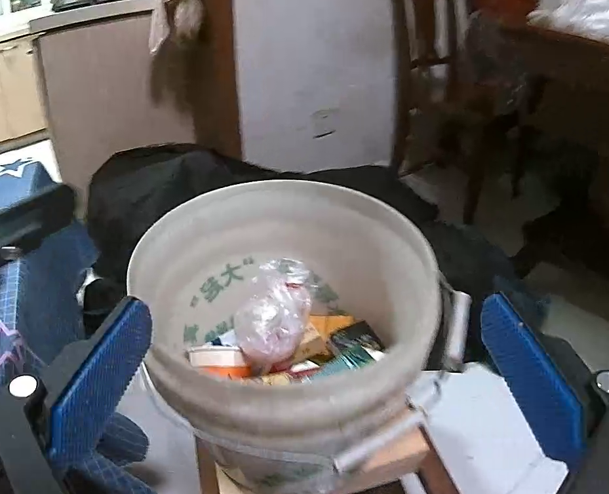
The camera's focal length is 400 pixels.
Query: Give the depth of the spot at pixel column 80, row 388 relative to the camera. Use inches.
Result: 2.9 inches
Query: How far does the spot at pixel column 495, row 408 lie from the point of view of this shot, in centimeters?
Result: 76.0 centimeters
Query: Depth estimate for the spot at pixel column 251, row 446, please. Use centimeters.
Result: 23.5 centimeters
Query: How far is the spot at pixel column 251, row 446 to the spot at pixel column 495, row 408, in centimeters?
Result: 72.7 centimeters
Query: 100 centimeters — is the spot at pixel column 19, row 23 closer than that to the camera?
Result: no
